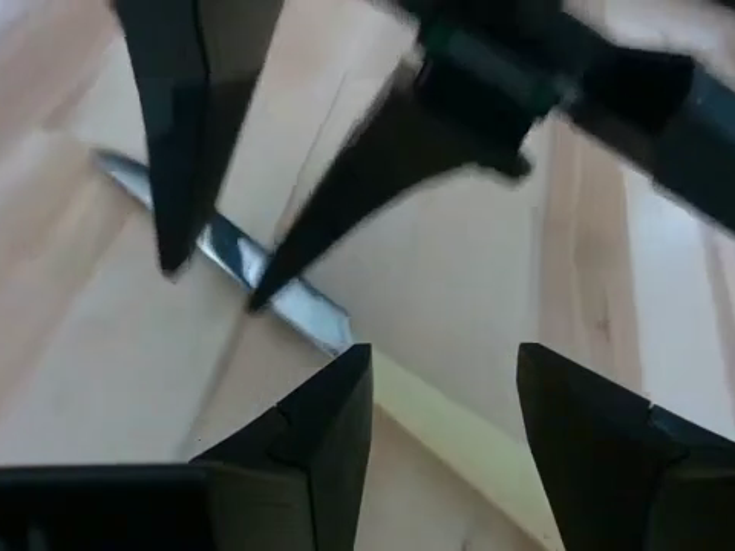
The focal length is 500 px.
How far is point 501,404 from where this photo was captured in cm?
14.3

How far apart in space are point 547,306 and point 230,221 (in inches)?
4.29

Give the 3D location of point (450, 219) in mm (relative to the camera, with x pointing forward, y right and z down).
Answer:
(179, 30, -20)

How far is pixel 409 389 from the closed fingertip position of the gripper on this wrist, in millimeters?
36

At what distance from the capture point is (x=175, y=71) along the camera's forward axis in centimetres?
9.2

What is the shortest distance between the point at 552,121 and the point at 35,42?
0.21 m

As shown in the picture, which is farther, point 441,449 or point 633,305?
point 633,305

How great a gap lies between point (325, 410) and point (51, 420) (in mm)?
88

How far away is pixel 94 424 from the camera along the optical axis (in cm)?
12.5

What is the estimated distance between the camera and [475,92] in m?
0.08

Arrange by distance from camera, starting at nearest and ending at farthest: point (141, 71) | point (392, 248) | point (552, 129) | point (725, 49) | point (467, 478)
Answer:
point (141, 71)
point (467, 478)
point (392, 248)
point (552, 129)
point (725, 49)

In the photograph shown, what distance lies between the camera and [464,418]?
139 millimetres

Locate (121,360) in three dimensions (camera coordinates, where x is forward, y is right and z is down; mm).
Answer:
(135, -65, 22)

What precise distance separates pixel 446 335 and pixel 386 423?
0.03m

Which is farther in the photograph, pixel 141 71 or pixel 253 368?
pixel 253 368

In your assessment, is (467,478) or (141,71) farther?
(467,478)

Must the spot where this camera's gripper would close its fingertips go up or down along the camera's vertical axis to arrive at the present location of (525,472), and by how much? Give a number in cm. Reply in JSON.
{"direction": "down", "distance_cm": 3.4}

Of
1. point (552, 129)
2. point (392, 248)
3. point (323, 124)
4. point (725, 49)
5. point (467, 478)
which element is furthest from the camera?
point (725, 49)

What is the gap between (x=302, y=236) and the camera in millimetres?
113

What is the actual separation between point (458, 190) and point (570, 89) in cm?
10.0

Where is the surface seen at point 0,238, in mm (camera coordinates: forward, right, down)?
(149, -105, -11)

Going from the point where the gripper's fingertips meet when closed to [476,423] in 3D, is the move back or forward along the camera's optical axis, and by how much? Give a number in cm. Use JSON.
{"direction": "forward", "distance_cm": 3.1}

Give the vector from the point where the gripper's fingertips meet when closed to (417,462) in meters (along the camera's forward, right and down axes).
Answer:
(0.022, -0.004, 0.030)

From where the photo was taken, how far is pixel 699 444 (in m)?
0.06

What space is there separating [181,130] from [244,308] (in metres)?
0.06

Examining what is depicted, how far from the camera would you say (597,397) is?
76 mm

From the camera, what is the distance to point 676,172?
0.268 feet
